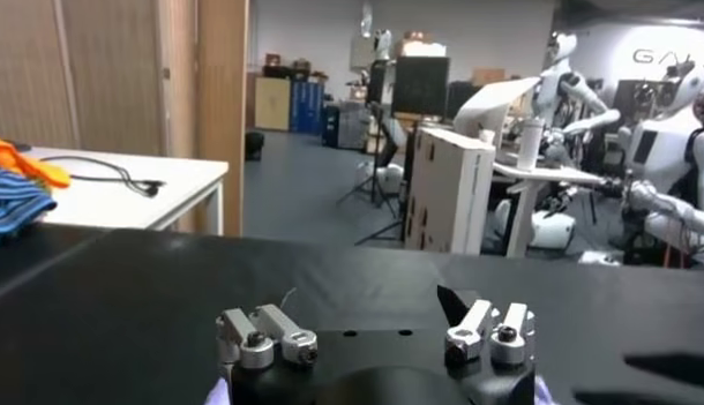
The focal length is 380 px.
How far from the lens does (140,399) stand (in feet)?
1.001

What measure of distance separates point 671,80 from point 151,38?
2.342 metres

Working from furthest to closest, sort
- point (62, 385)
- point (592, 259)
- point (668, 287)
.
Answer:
point (592, 259) > point (668, 287) > point (62, 385)

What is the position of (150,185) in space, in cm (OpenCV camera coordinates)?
(-46.4, -4.0, 87.3)

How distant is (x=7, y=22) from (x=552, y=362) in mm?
2352

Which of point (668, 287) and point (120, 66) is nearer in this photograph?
point (668, 287)

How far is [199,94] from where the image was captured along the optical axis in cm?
216.5

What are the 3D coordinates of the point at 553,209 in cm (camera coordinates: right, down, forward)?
(114.1, 3.9, 212.7)

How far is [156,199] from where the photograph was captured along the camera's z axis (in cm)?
80.7

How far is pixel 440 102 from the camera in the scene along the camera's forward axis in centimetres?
211.6

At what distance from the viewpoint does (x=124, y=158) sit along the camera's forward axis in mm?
1110

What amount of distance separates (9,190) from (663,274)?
1034 millimetres

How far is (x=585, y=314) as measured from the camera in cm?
48.6

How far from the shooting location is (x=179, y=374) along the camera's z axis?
0.334 meters

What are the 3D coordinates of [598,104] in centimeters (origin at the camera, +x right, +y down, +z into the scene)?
(163.8, -65.1, 249.1)

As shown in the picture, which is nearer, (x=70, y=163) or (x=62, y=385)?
(x=62, y=385)

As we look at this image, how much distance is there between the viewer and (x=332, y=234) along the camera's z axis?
2.801 m

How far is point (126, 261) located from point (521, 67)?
289.66 inches

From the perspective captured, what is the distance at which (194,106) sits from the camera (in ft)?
7.022

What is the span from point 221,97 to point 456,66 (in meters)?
5.648

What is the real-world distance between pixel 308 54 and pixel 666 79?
5.944 metres

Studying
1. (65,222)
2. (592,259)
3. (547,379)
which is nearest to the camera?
(547,379)

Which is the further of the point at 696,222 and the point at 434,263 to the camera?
the point at 696,222
